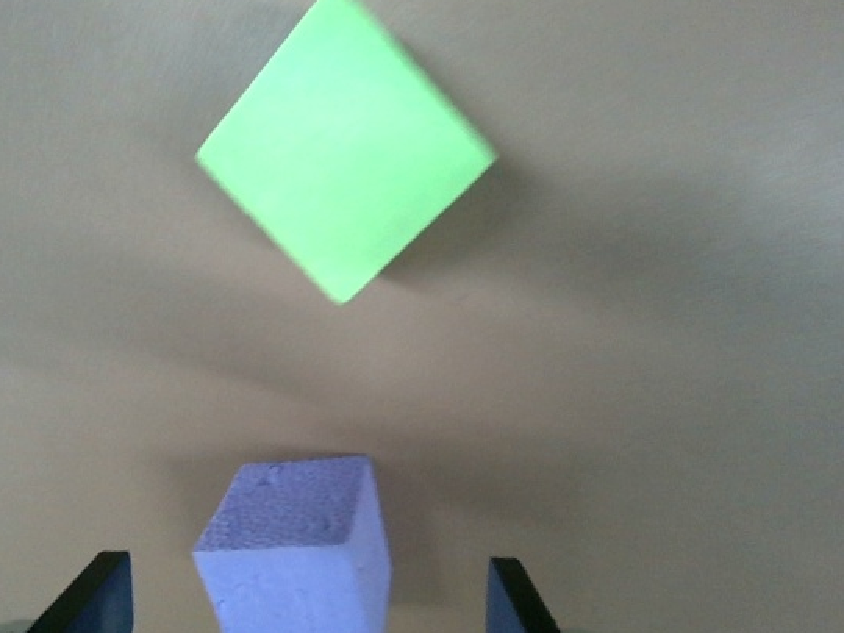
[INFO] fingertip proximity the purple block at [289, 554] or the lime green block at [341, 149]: The purple block
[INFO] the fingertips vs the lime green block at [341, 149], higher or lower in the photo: Lower
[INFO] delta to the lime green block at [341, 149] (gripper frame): Right: 0.8 cm; up: 11.9 cm; forward: 1.3 cm
